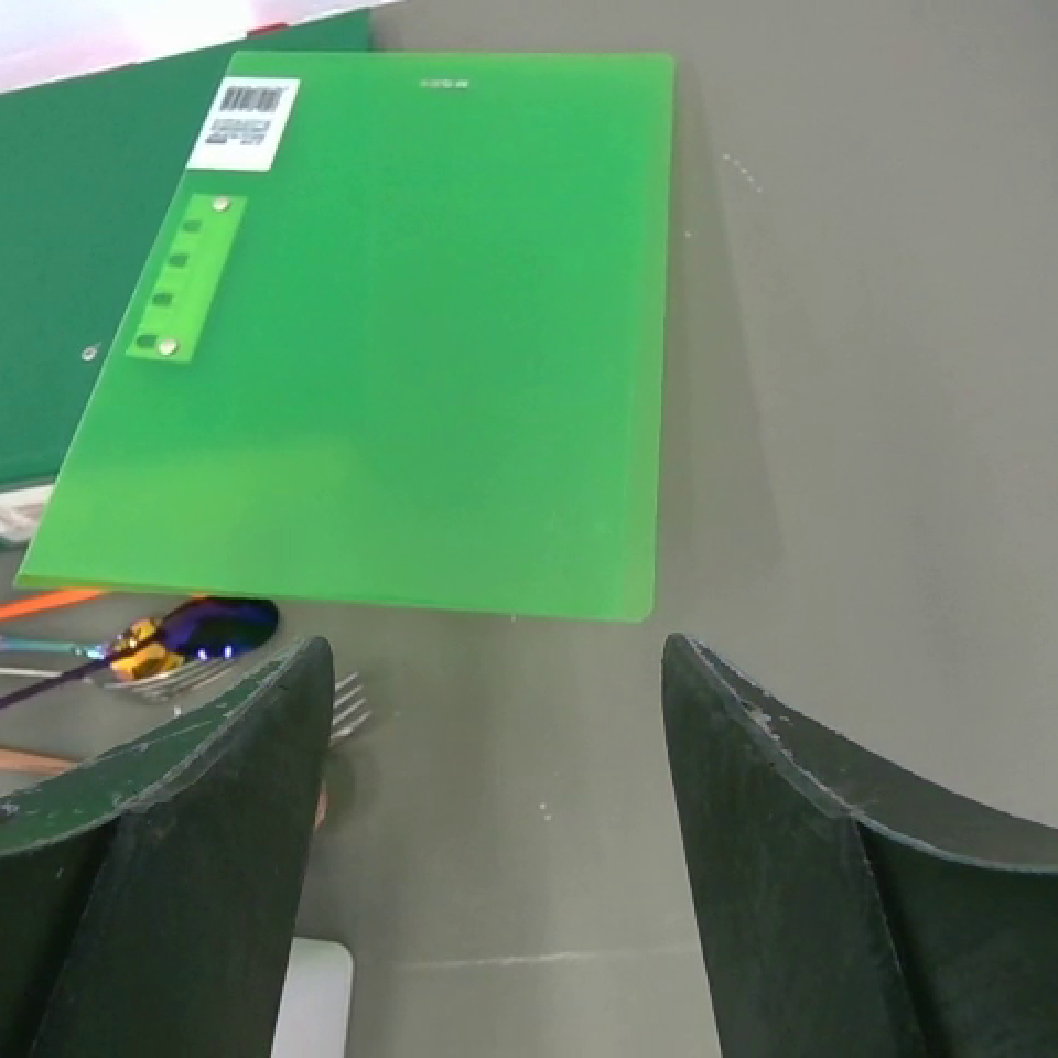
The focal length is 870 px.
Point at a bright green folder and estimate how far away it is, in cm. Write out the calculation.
Pixel: (378, 391)
Edge pixels: (126, 313), (663, 339)
Span in pixels = √((663 - 126)² + (339 - 313)²) = 538 px
True span ≈ 23.7 cm
Distance = focal length · true span / span in pixels = 870 · 23.7 / 538 = 38.3 cm
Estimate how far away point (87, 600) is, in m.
0.436
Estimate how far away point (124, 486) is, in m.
0.342
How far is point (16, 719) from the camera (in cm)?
42.5
